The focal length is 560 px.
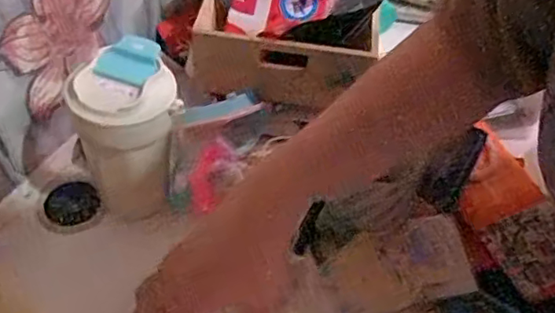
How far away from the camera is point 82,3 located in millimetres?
538

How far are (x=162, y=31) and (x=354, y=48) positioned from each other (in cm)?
24.0

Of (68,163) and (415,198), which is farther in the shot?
(68,163)

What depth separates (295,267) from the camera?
1.683 ft

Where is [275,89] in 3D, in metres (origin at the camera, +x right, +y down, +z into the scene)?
(-0.002, -0.072, 0.603)

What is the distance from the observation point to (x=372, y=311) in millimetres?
499

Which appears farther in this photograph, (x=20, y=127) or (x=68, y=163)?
(x=68, y=163)

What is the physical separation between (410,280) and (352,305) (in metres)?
0.058

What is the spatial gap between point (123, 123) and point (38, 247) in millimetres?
168

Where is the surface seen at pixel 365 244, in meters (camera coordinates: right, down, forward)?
(0.082, 0.082, 0.523)

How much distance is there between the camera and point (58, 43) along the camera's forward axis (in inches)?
20.72

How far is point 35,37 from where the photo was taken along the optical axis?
0.500m

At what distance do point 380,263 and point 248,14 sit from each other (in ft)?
1.006

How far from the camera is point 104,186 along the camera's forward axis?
0.559m

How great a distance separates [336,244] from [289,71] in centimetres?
18.8

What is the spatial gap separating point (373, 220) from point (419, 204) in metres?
0.047

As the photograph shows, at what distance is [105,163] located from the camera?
56.2cm

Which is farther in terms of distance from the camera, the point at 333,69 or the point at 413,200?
the point at 333,69

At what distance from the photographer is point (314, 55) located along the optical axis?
572 millimetres

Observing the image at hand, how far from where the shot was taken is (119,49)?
47.4 cm

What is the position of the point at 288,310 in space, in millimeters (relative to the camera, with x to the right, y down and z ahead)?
(9, 136, 497)
